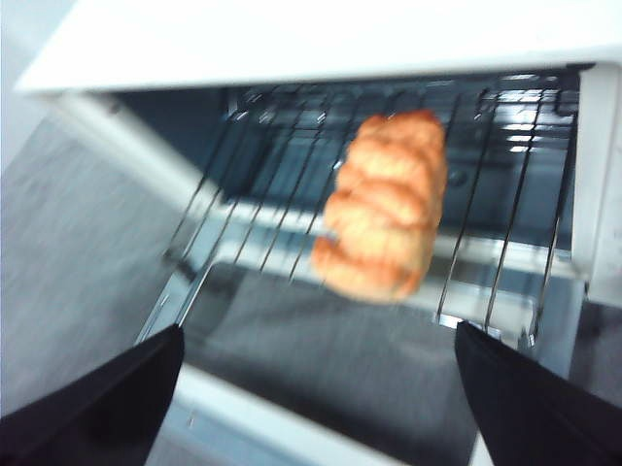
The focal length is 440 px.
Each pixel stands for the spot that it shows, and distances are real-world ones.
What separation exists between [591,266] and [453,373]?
109 millimetres

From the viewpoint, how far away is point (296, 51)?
0.16 m

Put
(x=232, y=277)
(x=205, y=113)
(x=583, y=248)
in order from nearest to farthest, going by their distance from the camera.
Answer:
(x=583, y=248) → (x=205, y=113) → (x=232, y=277)

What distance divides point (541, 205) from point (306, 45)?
0.20 metres

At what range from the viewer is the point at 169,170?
32.5cm

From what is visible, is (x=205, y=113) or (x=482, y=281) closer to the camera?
(x=482, y=281)

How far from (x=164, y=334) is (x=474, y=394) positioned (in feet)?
0.26

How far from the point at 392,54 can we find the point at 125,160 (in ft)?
0.81

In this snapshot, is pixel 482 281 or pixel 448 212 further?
pixel 448 212

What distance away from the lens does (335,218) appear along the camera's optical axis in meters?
0.22

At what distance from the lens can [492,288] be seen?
0.871ft

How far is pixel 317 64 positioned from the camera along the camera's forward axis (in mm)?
151

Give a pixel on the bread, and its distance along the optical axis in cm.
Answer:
(384, 210), 20.8 cm

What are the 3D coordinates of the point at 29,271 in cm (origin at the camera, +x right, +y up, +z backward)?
(-35.2, -4.8, -53.6)

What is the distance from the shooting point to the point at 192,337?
0.38 metres

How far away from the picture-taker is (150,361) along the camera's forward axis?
3.98 inches

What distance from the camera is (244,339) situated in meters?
0.36

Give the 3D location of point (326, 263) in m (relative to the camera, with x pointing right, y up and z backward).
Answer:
(0.003, -0.015, -0.210)
